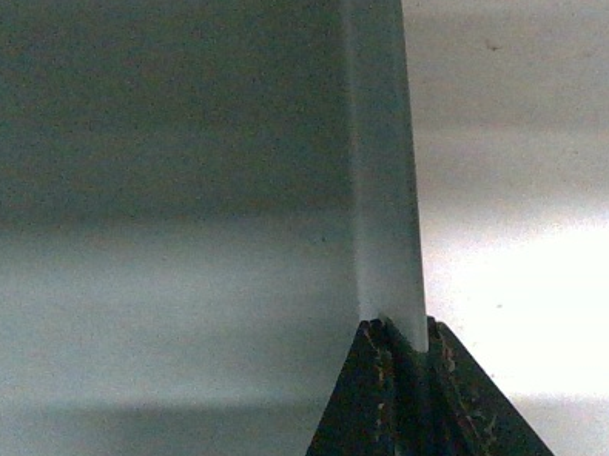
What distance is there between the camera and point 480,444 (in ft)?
0.232

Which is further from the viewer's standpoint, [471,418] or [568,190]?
[568,190]

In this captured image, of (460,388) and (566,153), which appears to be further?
(566,153)

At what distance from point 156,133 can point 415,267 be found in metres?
0.053

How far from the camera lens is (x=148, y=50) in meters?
0.118

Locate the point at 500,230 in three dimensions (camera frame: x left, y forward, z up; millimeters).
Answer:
(-35, 111, 0)

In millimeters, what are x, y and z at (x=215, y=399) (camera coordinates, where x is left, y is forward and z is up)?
(15, 106, -29)

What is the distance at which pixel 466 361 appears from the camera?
0.278 ft

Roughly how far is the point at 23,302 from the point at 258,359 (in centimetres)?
4.3

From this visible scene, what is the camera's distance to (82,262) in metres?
0.112

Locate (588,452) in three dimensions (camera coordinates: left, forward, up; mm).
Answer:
(-48, 103, -38)

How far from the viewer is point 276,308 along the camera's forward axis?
0.106 meters

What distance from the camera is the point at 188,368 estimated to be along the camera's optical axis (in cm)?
10.7

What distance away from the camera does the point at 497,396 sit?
0.079 m

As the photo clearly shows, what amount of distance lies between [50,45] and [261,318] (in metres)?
0.067

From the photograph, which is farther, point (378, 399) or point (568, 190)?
point (568, 190)

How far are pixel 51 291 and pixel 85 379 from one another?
17 mm

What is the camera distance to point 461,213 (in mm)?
112

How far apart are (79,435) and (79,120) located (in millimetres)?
56

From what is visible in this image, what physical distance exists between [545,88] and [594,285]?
0.038 metres

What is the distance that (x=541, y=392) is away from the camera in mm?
105
